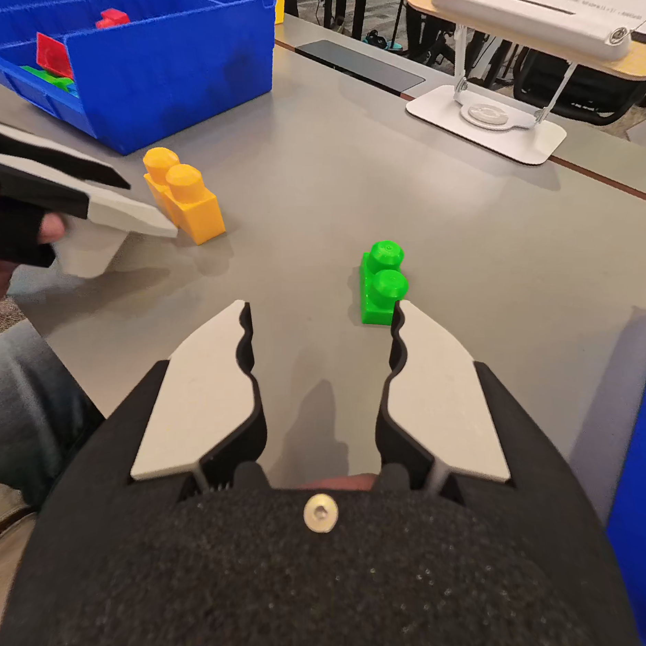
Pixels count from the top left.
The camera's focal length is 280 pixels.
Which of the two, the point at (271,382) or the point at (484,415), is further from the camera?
The point at (271,382)
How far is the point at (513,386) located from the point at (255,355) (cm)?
Approx. 19.4 cm
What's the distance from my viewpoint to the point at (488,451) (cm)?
Approx. 6.3 cm
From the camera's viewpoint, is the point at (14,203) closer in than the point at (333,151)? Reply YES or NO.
YES
